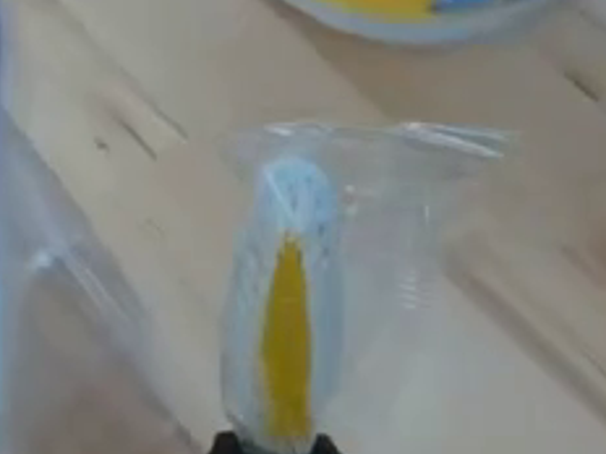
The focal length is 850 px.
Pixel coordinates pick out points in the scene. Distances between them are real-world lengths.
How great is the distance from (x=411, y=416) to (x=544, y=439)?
0.031m

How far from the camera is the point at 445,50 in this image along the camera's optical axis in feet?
0.818

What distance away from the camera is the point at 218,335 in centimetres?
21.3

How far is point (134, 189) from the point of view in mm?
230

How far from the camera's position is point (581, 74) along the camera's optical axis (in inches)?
9.73

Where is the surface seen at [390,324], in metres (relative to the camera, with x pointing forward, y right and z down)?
(0.217, 0.021, 0.025)

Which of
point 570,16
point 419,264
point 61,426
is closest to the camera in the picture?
point 61,426

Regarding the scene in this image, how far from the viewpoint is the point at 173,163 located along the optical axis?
233 mm

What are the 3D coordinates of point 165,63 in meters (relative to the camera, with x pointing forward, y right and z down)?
(0.246, -0.040, -0.046)

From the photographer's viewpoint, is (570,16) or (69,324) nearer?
(69,324)

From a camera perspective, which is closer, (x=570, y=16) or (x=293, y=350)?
(x=293, y=350)

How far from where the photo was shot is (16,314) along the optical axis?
0.214 meters

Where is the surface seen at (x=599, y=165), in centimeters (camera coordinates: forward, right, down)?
(23.6, 7.6, -1.5)

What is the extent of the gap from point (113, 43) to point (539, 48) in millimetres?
119

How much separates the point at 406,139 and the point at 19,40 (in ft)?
0.379

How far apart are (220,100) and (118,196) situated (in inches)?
1.57

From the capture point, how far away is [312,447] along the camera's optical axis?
0.324 feet

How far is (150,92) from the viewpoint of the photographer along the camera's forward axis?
242mm

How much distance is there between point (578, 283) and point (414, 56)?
7.7 centimetres

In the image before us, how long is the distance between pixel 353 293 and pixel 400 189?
0.105 feet

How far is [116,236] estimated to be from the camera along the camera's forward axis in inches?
8.82

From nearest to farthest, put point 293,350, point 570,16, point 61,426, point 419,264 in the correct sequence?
point 293,350 < point 61,426 < point 419,264 < point 570,16
